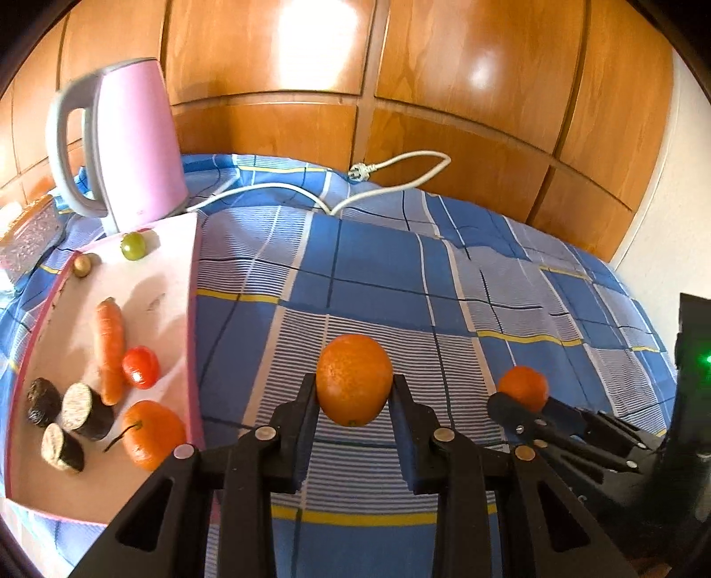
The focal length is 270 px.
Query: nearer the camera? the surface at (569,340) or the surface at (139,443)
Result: The surface at (139,443).
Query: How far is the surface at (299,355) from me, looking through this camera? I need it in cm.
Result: 19.1 cm.
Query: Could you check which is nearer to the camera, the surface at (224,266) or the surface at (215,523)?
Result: The surface at (215,523).
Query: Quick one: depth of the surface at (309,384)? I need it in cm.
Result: 10.7 cm.
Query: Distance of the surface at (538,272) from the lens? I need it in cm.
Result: 33.3 cm.
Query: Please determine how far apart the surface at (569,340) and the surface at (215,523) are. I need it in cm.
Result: 35.9 cm.
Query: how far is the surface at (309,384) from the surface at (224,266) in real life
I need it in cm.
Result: 18.7 cm.
